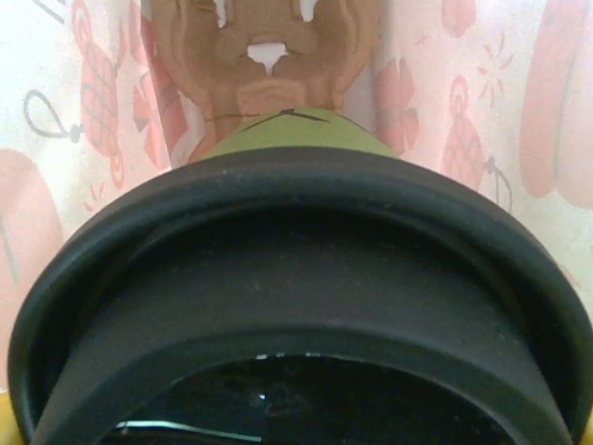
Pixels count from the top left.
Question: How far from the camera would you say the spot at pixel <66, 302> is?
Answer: 2.5 in.

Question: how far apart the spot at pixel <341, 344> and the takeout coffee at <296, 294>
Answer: 0.3 in.

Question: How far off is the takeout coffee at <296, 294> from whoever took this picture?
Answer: 2.0 in.

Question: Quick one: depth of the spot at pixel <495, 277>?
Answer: 2.5 in.

